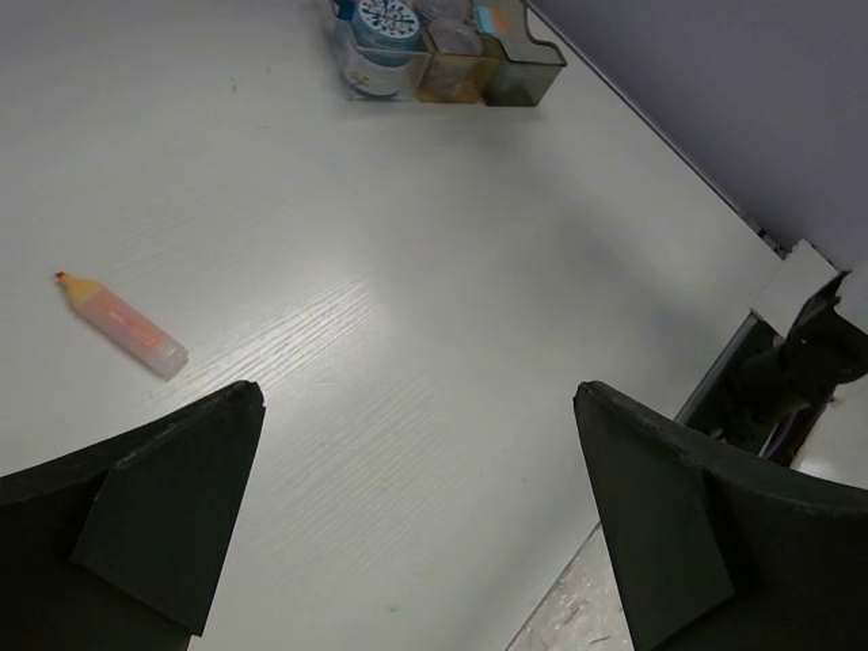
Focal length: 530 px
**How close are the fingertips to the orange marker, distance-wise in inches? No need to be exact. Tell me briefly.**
11 in away.

